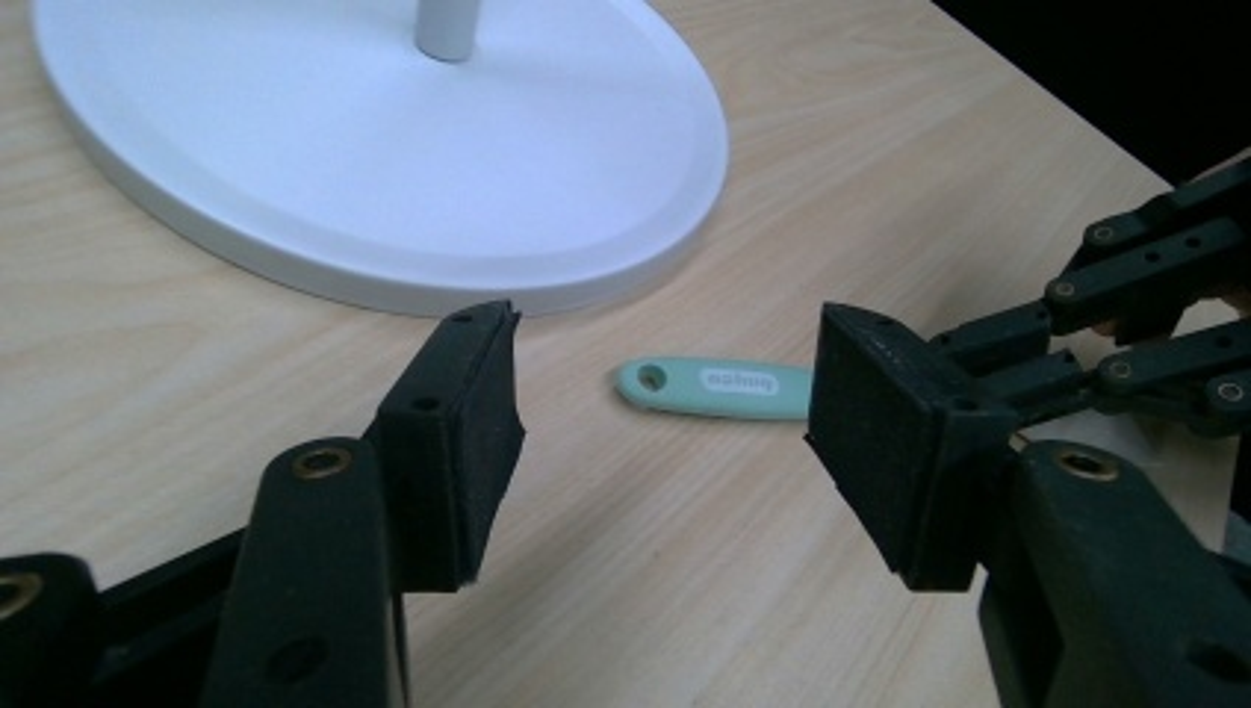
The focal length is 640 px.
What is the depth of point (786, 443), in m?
0.18
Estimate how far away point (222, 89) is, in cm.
17.0
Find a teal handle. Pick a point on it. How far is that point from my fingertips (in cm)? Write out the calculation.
Where the fingertips would meet: at (682, 365), depth ≈ 11.2 cm
Teal handle: at (680, 384), depth ≈ 17.0 cm
Ahead = object depth - fingertip depth = 17.0 - 11.2 = 5.8 cm
Right of the fingertips ≈ 0.5 cm
Down from the fingertips ≈ 0.6 cm
Distance = √(ahead² + right² + down²) = √(5.8² + 0.5² + 0.6²) = 5.9 cm
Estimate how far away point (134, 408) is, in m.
0.13
